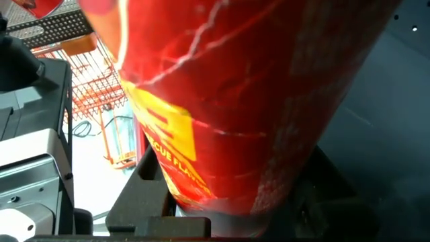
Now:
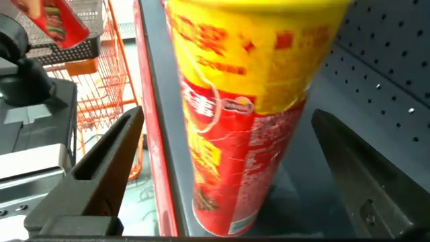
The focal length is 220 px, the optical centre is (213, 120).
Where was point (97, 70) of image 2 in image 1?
[96, 47]
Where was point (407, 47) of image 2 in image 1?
out of view
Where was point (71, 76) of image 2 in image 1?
[70, 56]
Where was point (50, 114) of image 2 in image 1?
[40, 97]
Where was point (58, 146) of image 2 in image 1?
[47, 131]
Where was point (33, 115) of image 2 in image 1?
[23, 100]
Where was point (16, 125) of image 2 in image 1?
[6, 111]
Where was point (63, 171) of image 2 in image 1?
[52, 158]
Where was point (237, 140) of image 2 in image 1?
moved
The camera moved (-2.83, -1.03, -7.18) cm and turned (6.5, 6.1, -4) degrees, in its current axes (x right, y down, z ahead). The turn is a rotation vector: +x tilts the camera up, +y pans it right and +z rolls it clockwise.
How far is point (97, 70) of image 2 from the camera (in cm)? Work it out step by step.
Same point in image 1: (96, 47)
Lens distortion: small
With the camera's turn undone = (96, 47) rotated by (-6.5, -6.1, 4) degrees = (74, 61)
Shift in x = 74 - 97 = -23 px
Pixels from centre = 74 - 213 = -139 px
Depth = (focal length * move right - pixels from centre * move ahead) / shift = (220 * (-2.83) - (-139) * (-7.18)) / (-23) = (-622.6 - 998.02) / (-23) = -1620.62 / (-23) = 70.5 cm
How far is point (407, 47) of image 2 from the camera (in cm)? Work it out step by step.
Same point in image 1: out of view, so can't triangulate
Depth: about 25.8 cm
